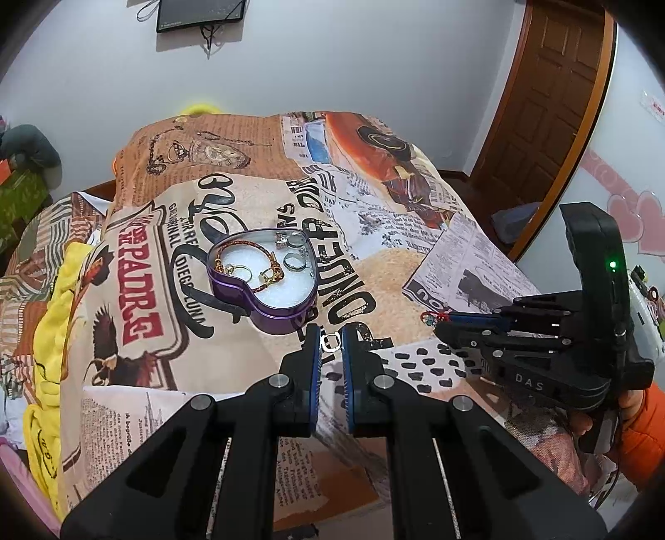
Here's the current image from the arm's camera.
Input: What distance is point (337, 47) from the camera at?
Output: 96.3 cm
Input: I'd like to know which is nearer the camera: point (483, 170) or the newspaper-print patchwork bedspread seen at (416, 266).
Output: The newspaper-print patchwork bedspread seen at (416, 266)
Input: Does point (134, 363) lie farther from the camera than the bed cover seen at (387, 266)? Reply YES or NO.
Output: NO
Input: Which object lies further away from the lens, point (379, 285) or point (438, 199)?
Output: Point (438, 199)
Input: does point (485, 74) sit closer to the lens than point (522, 255) does
Reply YES or NO.
Output: NO
